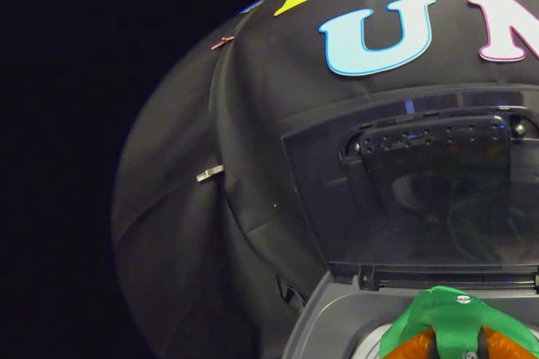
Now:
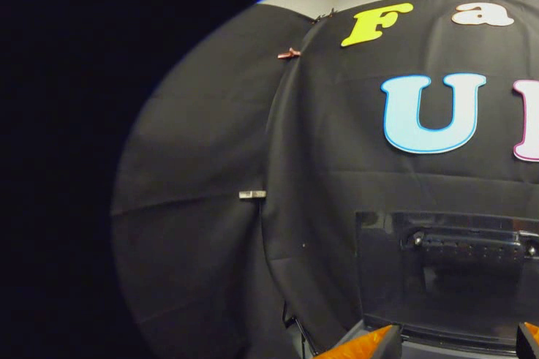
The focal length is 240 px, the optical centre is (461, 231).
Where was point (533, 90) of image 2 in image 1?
[492, 1]
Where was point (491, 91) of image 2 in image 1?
[444, 8]
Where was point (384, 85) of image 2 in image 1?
[322, 27]
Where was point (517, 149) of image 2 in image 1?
[483, 51]
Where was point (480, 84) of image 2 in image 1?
[429, 3]
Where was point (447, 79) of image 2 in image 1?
[391, 5]
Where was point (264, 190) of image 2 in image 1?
[220, 164]
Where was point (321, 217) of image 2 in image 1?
[282, 171]
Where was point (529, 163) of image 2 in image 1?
[500, 63]
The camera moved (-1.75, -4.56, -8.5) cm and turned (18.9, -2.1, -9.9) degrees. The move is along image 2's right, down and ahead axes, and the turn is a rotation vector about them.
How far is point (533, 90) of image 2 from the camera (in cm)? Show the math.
In image 1: (492, 1)
Lens distortion: too large to triangulate
Depth by eye ~ 59.1 cm
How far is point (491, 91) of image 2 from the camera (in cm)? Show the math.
In image 1: (444, 8)
Lens distortion: too large to triangulate
Depth by eye ~ 60.0 cm
